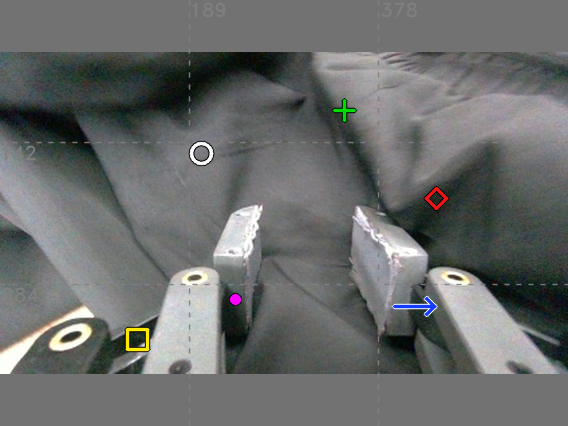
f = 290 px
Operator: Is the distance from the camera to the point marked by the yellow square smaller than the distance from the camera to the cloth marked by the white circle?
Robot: yes
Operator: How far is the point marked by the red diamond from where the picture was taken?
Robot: The camera is 9.1 cm from the point marked by the red diamond.
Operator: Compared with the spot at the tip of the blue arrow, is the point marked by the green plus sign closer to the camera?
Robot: no
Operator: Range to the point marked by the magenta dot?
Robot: Looks like 8.3 cm.
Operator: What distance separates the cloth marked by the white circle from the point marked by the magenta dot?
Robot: 13.5 cm
